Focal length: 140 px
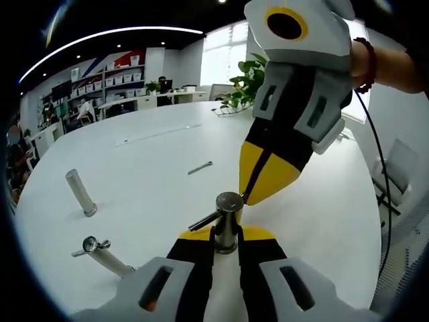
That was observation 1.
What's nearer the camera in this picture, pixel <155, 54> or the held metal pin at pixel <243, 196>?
the held metal pin at pixel <243, 196>

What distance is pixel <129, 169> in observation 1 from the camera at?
22.3 cm

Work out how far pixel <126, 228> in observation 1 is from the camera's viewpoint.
12.3 cm

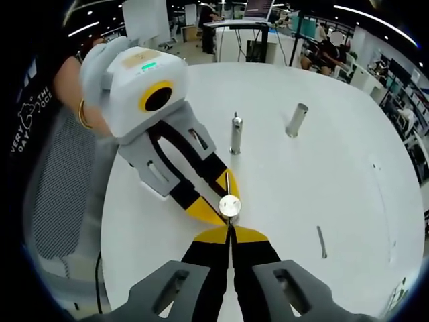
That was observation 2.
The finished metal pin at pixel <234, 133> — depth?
17.9 cm

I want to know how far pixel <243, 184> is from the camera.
19.5 cm

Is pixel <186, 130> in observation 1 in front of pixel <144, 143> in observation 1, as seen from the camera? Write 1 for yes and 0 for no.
0

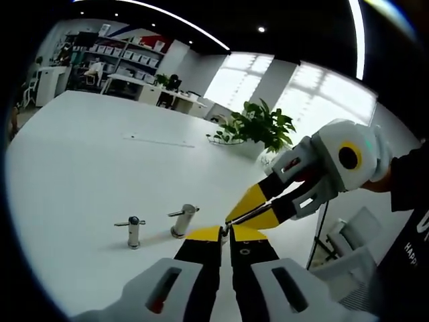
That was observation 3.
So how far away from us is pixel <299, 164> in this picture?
13.8 cm

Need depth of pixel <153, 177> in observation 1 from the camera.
21.1 cm

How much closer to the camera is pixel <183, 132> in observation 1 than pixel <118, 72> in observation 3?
236.8 cm

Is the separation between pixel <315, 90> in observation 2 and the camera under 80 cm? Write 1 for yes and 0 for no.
1

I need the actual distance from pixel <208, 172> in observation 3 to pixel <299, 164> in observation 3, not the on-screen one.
33.7 cm

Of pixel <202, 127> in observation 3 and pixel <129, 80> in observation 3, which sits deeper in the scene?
pixel <129, 80> in observation 3

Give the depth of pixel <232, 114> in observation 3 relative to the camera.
84.6 cm

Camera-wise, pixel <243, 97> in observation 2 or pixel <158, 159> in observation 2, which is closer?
pixel <158, 159> in observation 2

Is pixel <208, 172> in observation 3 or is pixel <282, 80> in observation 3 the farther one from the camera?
pixel <282, 80> in observation 3

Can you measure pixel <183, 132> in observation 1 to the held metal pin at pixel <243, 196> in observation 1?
34.3 cm

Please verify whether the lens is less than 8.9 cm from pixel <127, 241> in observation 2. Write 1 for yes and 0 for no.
0

